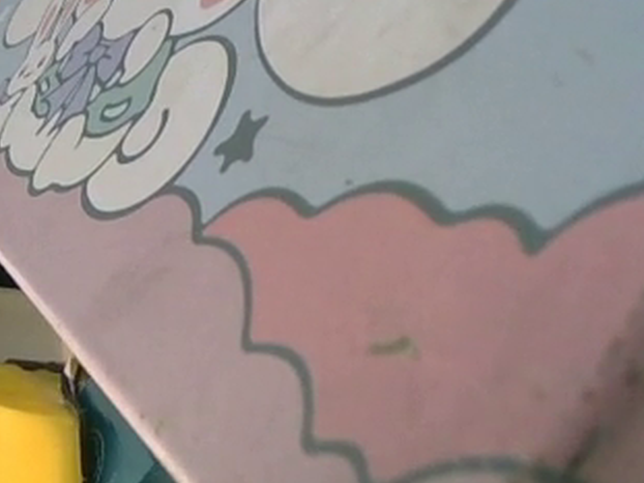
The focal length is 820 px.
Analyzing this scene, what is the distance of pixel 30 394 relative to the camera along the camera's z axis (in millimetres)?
114

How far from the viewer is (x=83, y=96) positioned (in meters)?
0.098

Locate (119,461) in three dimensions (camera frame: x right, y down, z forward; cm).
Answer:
(-2.8, 3.0, 10.8)

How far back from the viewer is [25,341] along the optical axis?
7.22 inches

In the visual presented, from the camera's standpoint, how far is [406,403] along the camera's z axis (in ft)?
0.151

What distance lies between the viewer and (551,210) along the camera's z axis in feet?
0.151

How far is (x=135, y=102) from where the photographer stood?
88 mm

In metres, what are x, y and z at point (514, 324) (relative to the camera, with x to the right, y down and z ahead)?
(0.010, 0.004, 0.044)

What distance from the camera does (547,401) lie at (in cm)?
4.2

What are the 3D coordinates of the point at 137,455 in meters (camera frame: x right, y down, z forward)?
(-0.025, 0.029, 0.108)

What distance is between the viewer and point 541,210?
47mm

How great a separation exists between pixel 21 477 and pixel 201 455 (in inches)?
2.55

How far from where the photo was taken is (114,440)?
0.360 feet

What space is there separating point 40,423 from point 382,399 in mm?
77
